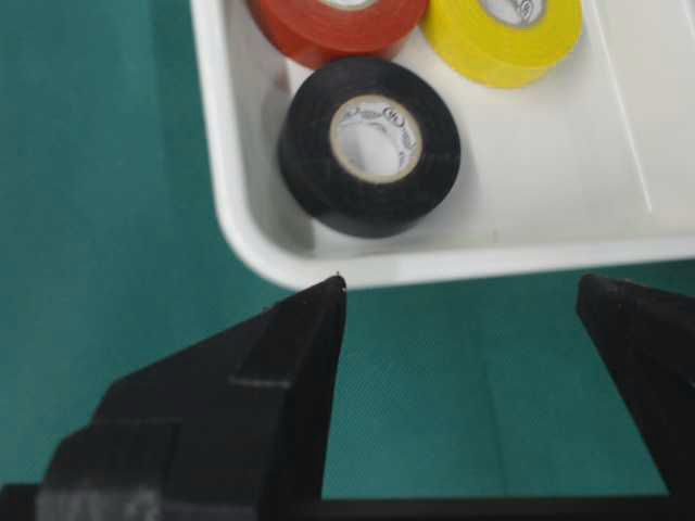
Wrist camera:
**Question:** Camera-to-point (583, 183) range? A rough figure will do. Tell me briefly.
**Answer:** The z-distance from the camera to point (583, 183) is 32 cm.

**Question:** Can you tell how far point (636, 303) is from the camera? A rough figure will do. Use a full sentence.
**Answer:** From the viewpoint of this photo, point (636, 303) is 13 cm away.

**Question:** which is nearer, point (222, 25) or point (272, 381)
Use a full sentence.
**Answer:** Of point (222, 25) and point (272, 381), the camera is closer to point (272, 381).

**Question:** Given 20 cm, is point (166, 161) nearer the camera than that? Yes or no?
**Answer:** no

**Question:** I want to know how far point (63, 377) is from the camera. A rough figure will do. Tell me briefly.
**Answer:** Measured from the camera, point (63, 377) is 24 cm away.

**Question:** Find the distance between point (354, 469) and the camera. A rough figure will do. Tell me briefly.
**Answer:** The depth at point (354, 469) is 26 cm.

**Question:** Determine the distance from point (63, 377) to point (583, 183). A rough figure will do. Tell me briefly.
**Answer:** The 3D distance between point (63, 377) and point (583, 183) comes to 23 cm.

